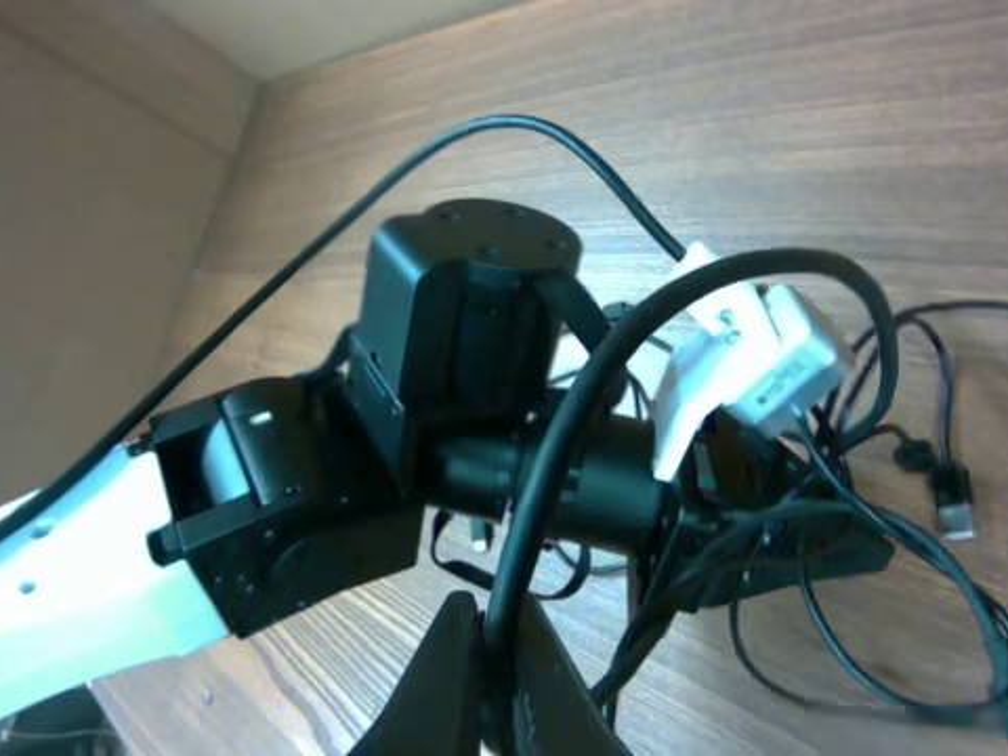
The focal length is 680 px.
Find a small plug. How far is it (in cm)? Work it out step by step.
Location: (952, 486)
Endpoints: (945, 464), (960, 538)
Apparent span = sqrt((960 - 945)^2 + (538 - 464)^2) = 76 px
True span: about 3.2 cm
Depth = focal length * true span / apparent span = 680 * 3.2 / 76 = 28.6 cm
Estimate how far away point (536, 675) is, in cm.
6.8
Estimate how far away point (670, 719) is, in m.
0.35
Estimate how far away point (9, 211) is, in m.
0.77
